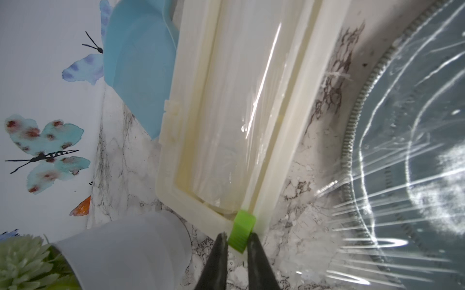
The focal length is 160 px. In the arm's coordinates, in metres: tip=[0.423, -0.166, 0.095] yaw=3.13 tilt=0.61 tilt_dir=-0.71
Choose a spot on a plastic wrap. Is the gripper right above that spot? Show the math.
Plastic wrap: pixel (390, 241)
Spot straight below the gripper: (234, 239)
Gap right in the picture ≈ 0.093 m
Gap up in the picture ≈ -0.022 m
Picture right, in the arm's axes = (cos(yaw), sin(yaw)) = (cos(3.13), sin(3.13)) = (-1.000, 0.012)
Picture up, in the arm's axes = (-sin(yaw), cos(yaw)) = (-0.012, -1.000)
Move = gap right × picture right + gap up × picture up = 0.093 × (-1.000, 0.012) + (-0.022) × (-0.012, -1.000) = (-0.093, 0.023) m
Target = tip + move = (0.423, -0.166) + (-0.093, 0.023) = (0.330, -0.143) m
Length of the move = √((-0.093)² + 0.023²) = 0.096 m
Lined up (within 0.02 m)? 0.096 ≥ 0.02, so no
